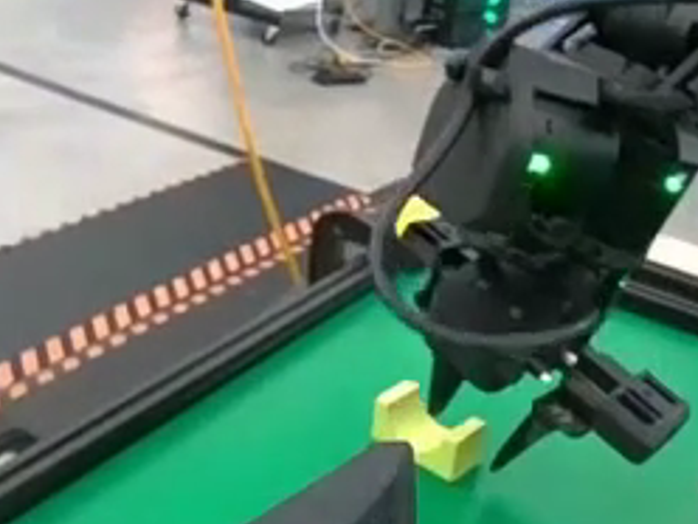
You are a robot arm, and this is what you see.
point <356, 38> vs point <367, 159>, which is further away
point <356, 38>
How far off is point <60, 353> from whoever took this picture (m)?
2.26 m
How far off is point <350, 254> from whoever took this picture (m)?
0.78 m
